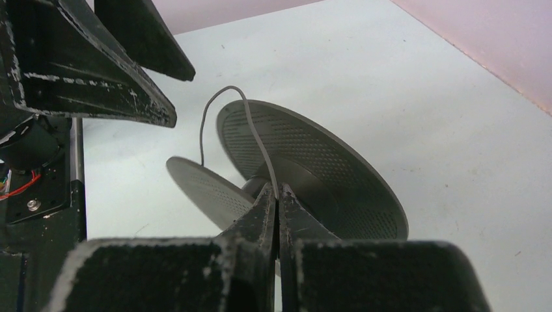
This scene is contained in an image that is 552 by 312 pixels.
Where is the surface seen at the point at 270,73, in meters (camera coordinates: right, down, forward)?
(-0.015, -0.157, 0.521)

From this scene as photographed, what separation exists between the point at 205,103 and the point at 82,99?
0.311 metres

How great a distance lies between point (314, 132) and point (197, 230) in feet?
0.742

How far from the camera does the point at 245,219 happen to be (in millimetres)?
94

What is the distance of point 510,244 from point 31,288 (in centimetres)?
55.2

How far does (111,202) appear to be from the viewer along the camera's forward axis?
0.370m

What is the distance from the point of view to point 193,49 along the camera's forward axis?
1.861 feet

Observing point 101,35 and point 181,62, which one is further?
point 181,62

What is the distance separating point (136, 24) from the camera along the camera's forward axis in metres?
0.208

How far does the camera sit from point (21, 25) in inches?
5.35

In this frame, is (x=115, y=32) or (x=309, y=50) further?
(x=309, y=50)

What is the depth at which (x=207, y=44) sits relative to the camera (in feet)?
1.893

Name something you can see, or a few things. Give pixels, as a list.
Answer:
- thin cable (212, 99)

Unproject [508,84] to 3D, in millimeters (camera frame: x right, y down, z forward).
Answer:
(419, -132, 505)

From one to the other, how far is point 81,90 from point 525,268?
45.6cm

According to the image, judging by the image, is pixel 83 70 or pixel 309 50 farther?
pixel 309 50

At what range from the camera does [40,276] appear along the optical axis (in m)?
0.313

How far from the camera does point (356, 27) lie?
24.02 inches
